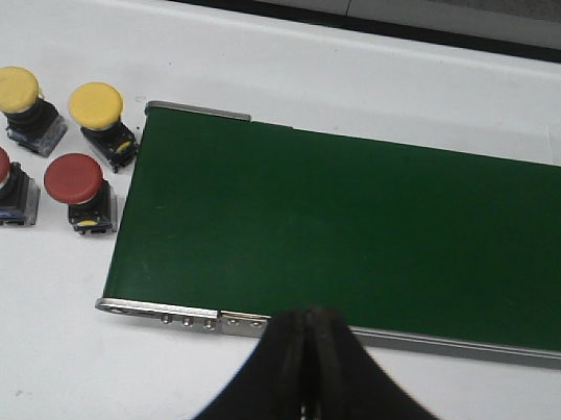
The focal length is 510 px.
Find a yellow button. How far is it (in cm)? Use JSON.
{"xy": [10, 89], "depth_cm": 37.4}
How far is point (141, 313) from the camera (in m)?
0.341
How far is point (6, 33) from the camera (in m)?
0.476
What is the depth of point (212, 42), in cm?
50.0
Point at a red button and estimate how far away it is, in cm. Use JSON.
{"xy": [73, 177], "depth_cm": 35.4}
